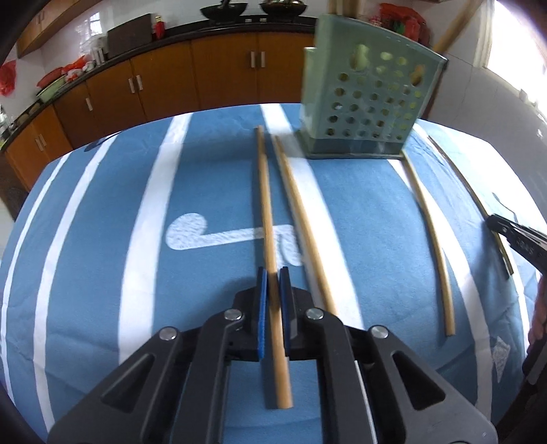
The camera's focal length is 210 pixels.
How much distance separates the camera from the green perforated holder at 366,102? Roughly is fine.
Answer:
15 cm
Going by depth from the camera, is the wooden chopstick at 267,212 the nearer one relative to pixel 234,181? (yes/no)
Answer:
yes
Is the separation between pixel 222,148 and the camera under 50 cm? (yes/no)
Answer:
yes
Is it the blue striped worktop at 103,239 or pixel 214,129 that's closer to the camera?
Answer:
the blue striped worktop at 103,239
